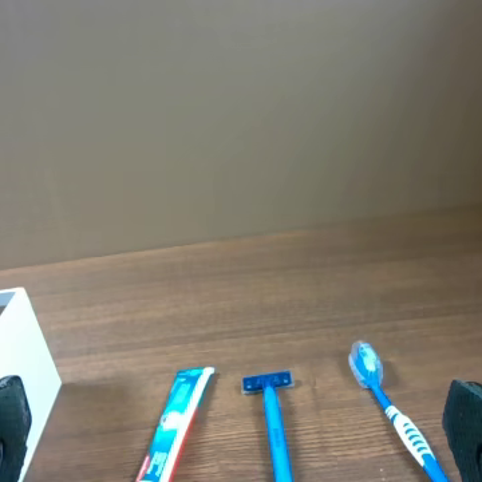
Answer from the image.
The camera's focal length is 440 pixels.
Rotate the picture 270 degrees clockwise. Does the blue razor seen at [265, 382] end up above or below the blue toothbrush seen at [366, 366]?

Below

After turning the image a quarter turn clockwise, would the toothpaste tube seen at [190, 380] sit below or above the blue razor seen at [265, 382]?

Above

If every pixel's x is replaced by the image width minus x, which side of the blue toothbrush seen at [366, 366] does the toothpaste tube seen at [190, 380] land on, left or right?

Right

